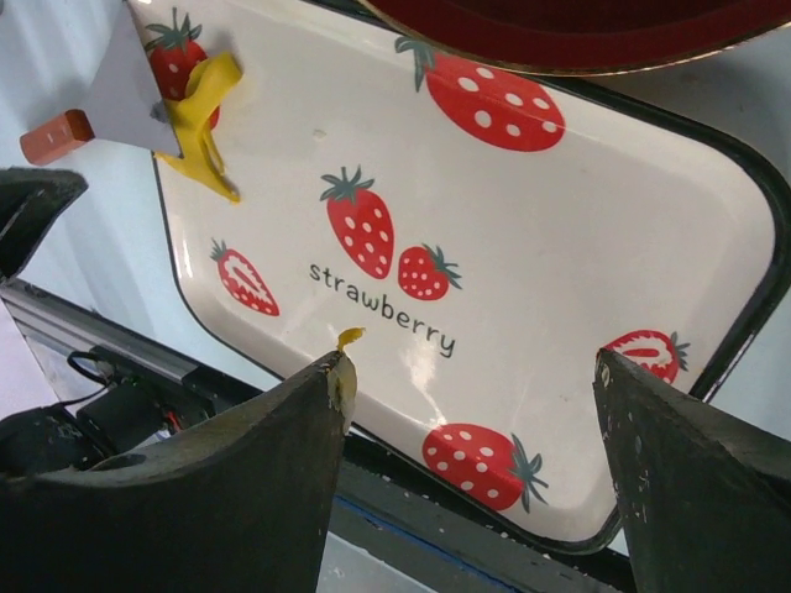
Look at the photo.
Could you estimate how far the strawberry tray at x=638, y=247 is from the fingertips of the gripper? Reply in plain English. The gap between the jaw tips and the strawberry tray at x=638, y=247 is about 4.3in.
